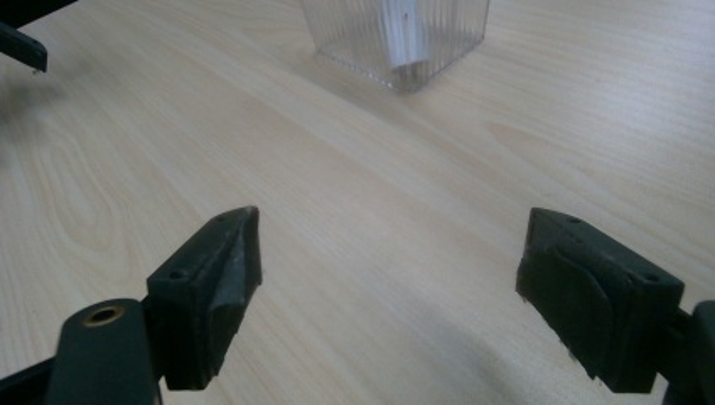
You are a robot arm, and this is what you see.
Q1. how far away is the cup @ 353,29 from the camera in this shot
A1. 8.7 inches

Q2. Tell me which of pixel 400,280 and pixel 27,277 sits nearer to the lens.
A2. pixel 400,280

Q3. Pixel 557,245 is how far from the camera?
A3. 3.2 inches

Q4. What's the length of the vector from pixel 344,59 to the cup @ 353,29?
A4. 1.3 inches

